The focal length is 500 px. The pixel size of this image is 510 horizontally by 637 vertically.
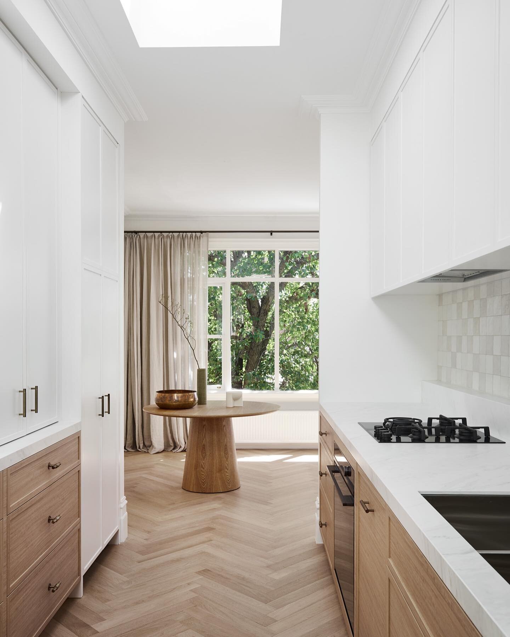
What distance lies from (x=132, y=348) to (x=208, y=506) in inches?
102

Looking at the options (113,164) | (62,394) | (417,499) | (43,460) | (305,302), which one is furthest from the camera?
(305,302)

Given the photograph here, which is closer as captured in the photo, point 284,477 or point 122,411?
point 122,411

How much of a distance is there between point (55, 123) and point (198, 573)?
2469 mm

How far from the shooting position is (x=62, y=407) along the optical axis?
243cm

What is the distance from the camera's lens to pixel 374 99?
300 centimetres

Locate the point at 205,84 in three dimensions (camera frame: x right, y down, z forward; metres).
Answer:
(-0.29, -1.37, 2.92)

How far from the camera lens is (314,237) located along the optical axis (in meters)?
6.18

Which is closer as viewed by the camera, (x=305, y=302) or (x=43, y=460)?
(x=43, y=460)

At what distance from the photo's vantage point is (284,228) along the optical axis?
6.22 meters

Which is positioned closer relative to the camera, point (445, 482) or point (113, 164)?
point (445, 482)

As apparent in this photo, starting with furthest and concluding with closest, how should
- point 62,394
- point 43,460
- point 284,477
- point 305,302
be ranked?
point 305,302 > point 284,477 > point 62,394 > point 43,460

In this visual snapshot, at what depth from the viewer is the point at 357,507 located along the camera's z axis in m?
1.81

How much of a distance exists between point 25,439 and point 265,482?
2.99 meters

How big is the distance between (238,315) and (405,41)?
4.27 m

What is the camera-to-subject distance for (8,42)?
193 cm

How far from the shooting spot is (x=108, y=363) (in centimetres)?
299

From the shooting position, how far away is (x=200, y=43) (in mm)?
2527

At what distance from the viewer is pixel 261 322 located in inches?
248

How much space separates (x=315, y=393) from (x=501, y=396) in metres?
4.05

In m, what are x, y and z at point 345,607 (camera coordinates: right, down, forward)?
(0.38, 1.22, 2.12)

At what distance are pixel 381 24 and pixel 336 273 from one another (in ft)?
4.46

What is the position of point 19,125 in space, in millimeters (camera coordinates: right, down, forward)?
(-940, -772, 2002)
